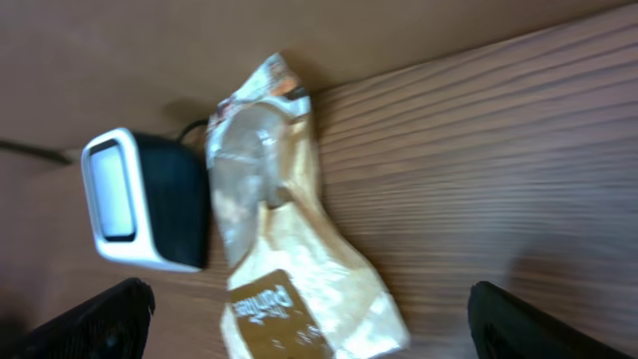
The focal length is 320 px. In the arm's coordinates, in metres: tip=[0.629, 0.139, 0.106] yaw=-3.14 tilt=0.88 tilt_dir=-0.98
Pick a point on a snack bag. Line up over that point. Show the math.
Snack bag: at (311, 308)
Going straight down, the gripper lands at: (423, 283)
Error right in the picture ≈ -0.054 m
Error up in the picture ≈ -0.014 m
Picture right, in the arm's axes = (cos(yaw), sin(yaw)) = (cos(-3.14), sin(-3.14)) = (-1.000, -0.002)
Picture up, in the arm's axes = (-sin(yaw), cos(yaw)) = (0.002, -1.000)
Move = error right * picture right + error up * picture up = -0.054 * (-1.000, -0.002) + (-0.014) * (0.002, -1.000) = (0.054, 0.014) m
Goal = tip + move = (0.629, 0.139) + (0.054, 0.014) = (0.683, 0.153) m
Distance to move = sqrt(0.054^2 + 0.014^2) = 0.056 m
Lined up before the move (within 0.02 m)? 0.056 >= 0.02, so no
